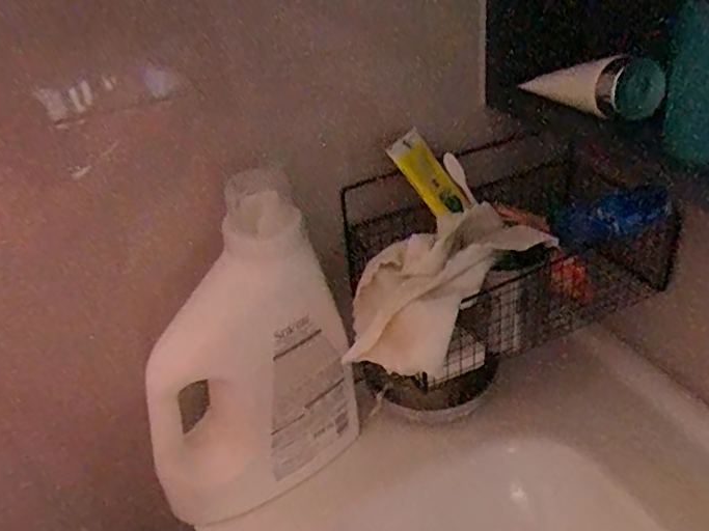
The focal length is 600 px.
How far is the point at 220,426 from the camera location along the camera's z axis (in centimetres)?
49.8

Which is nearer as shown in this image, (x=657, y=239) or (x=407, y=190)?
(x=657, y=239)

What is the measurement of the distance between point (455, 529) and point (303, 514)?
0.451 feet

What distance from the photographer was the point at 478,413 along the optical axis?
56.8 centimetres

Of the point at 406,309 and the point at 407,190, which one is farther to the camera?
the point at 407,190

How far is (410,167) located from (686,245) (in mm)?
261

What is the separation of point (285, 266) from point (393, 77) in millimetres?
192

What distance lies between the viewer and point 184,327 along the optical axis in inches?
18.14

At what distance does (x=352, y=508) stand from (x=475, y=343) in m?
0.194

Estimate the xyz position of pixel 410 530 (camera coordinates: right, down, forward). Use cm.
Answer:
(5.1, 23.9, 53.8)

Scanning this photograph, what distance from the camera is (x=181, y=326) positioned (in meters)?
0.463

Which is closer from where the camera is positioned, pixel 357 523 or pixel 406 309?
pixel 406 309

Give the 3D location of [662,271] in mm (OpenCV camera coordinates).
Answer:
(283, 5, 538)

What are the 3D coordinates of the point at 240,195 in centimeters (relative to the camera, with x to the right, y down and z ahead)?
(-8.4, -5.2, 44.7)

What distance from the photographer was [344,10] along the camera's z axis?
0.431 metres

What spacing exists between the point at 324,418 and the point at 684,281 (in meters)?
0.354

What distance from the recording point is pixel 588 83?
462 mm

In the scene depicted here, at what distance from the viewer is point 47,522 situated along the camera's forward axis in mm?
510

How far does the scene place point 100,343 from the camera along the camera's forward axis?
564 mm

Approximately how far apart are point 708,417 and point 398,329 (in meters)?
0.327

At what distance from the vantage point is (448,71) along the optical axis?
1.777ft
